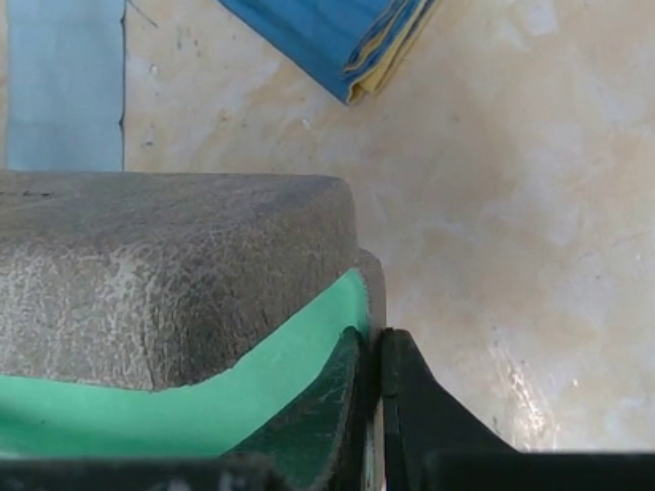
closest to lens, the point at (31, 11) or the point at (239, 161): point at (239, 161)
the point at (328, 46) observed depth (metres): 0.234
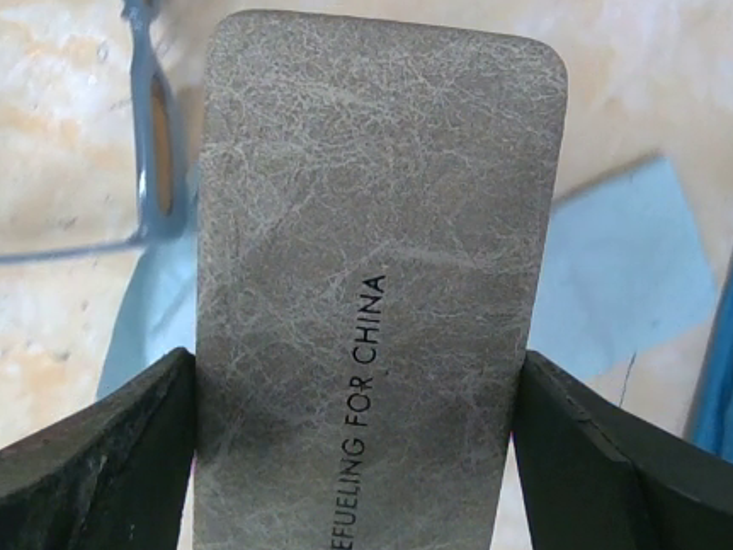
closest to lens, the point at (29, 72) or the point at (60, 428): point at (60, 428)
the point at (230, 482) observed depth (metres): 0.137
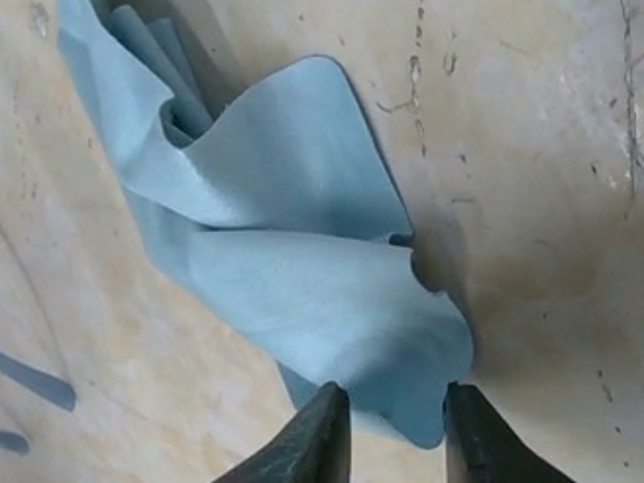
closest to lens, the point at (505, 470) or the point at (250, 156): point at (505, 470)
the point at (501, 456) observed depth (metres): 0.100
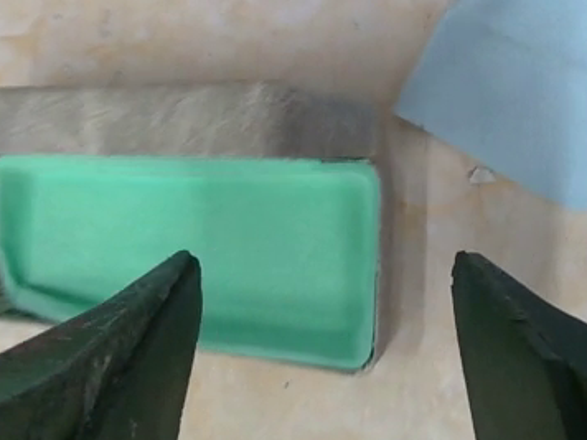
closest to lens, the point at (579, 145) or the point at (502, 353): point at (502, 353)
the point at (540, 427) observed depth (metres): 0.089
